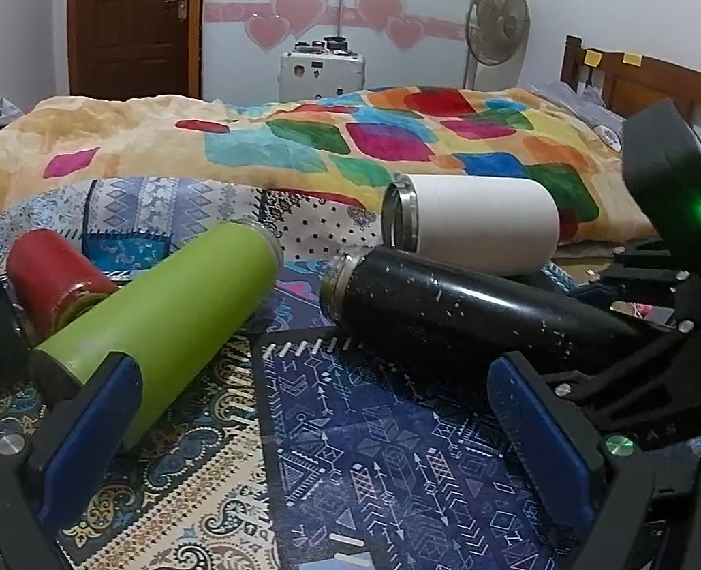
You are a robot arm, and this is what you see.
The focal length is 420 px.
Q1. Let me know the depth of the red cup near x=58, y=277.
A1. 20.4 cm

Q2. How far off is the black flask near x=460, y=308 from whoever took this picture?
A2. 21.9 cm

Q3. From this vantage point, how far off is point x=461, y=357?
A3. 22.0 cm

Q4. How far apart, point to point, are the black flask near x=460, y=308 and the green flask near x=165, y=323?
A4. 15.1 cm

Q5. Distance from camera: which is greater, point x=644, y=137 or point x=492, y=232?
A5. point x=492, y=232

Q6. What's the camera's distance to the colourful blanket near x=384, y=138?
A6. 78.3 cm

